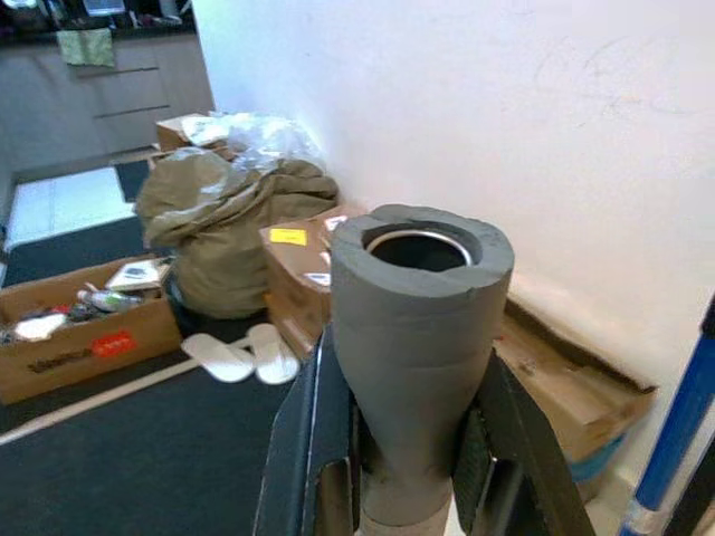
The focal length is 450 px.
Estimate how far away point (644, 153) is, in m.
0.59
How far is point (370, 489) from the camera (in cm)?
8.5
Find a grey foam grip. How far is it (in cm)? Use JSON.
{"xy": [416, 328], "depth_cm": 6.1}
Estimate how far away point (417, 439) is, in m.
0.07
